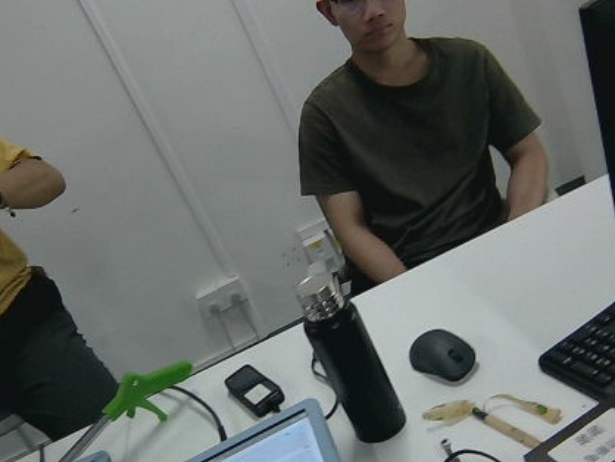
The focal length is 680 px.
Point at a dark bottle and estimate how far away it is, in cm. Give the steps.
Position in the image: (337, 334)
Edges: (324, 368), (373, 345)
Size in the image = sqrt((373 - 324)^2 + (368 - 345)^2) = 54 px
True size ≈ 6.6 cm
Depth = focal length * true size / size in the image = 680 * 6.6 / 54 = 83.1 cm
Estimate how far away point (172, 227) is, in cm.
237.6
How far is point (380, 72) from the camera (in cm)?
147.5
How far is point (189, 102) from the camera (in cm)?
222.8
